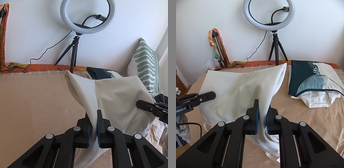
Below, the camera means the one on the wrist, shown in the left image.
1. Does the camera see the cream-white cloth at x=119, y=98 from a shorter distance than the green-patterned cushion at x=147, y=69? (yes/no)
yes
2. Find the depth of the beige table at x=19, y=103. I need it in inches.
about 8.9 in
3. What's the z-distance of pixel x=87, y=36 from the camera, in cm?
about 45.6 cm
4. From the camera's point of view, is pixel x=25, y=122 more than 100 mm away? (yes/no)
yes
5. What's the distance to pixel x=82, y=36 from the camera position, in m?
about 0.448 m
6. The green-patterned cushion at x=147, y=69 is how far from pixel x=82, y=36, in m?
about 0.567 m
